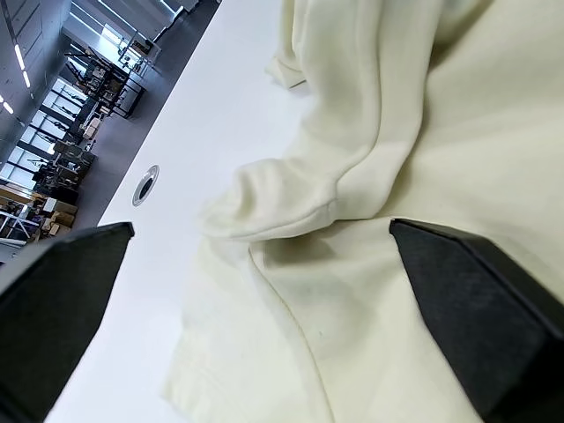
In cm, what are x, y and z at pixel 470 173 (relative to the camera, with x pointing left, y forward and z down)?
(-7.1, 10.1, -1.9)

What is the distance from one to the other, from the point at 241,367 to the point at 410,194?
11.5 cm

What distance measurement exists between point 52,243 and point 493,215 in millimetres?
130

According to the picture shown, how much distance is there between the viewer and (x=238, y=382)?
0.133 metres

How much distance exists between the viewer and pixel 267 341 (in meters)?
0.130

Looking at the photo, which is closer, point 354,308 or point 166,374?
point 354,308

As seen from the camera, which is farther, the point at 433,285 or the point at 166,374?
the point at 166,374

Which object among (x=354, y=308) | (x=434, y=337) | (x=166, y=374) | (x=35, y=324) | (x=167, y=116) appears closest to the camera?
(x=35, y=324)

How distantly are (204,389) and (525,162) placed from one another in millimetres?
175

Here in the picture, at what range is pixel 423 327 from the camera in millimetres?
90

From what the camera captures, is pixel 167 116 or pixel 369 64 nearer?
pixel 369 64

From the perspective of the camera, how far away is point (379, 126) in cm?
12.4

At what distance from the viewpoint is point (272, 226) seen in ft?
0.361

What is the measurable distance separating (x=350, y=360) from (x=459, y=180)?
81 millimetres

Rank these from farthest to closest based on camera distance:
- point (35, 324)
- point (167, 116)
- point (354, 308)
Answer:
point (167, 116)
point (354, 308)
point (35, 324)

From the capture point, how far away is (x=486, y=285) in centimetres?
5.7

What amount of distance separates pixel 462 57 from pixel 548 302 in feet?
0.344

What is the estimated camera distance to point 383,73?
0.121 m

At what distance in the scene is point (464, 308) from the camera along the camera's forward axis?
0.063 meters

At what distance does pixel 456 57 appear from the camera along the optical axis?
0.362 feet

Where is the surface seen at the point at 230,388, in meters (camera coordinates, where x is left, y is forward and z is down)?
(0.026, 0.135, 0.083)

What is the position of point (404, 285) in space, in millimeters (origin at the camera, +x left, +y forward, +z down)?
(-47, 101, 23)

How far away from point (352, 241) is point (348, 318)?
0.031 metres
